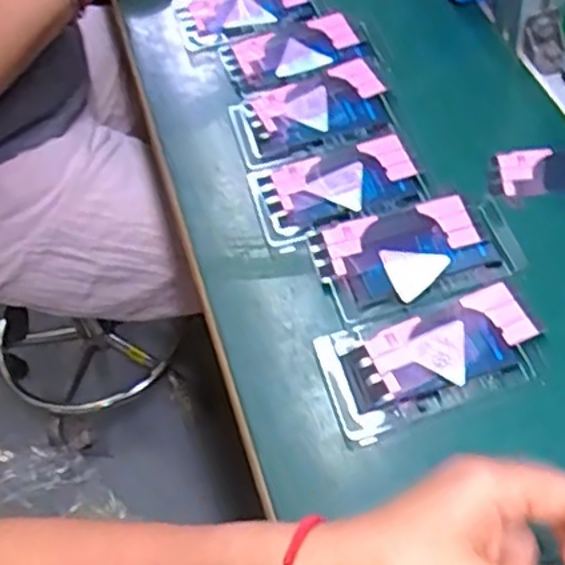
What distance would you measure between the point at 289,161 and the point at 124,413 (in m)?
0.771

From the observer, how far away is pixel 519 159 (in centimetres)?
54.7

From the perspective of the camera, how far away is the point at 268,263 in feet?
1.711

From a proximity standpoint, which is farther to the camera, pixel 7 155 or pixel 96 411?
pixel 96 411

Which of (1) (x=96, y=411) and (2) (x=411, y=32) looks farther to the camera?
(1) (x=96, y=411)

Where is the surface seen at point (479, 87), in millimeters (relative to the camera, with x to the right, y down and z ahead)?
(157, -155, 599)

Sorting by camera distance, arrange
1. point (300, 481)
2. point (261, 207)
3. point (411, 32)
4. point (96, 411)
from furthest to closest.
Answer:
1. point (96, 411)
2. point (411, 32)
3. point (261, 207)
4. point (300, 481)

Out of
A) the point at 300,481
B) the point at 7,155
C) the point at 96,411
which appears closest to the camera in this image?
the point at 300,481

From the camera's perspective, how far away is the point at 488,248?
495 millimetres

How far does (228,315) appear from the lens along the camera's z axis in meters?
0.502

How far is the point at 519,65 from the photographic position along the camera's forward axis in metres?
0.610

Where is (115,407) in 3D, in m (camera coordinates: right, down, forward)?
(-0.263, 0.198, 1.213)

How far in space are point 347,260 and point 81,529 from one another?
231 millimetres

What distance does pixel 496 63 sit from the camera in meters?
0.618

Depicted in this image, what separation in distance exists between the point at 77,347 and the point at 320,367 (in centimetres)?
91.3

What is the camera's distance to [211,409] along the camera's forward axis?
4.004ft

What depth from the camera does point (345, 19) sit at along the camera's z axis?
0.648 m

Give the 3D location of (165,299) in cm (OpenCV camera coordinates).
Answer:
(-13.0, 1.9, 86.6)

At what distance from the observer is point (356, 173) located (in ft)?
1.796

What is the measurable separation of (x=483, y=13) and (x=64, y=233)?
1.524ft

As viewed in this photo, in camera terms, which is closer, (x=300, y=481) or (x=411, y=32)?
(x=300, y=481)

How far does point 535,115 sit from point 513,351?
218 mm

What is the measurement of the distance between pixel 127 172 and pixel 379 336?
43.5cm
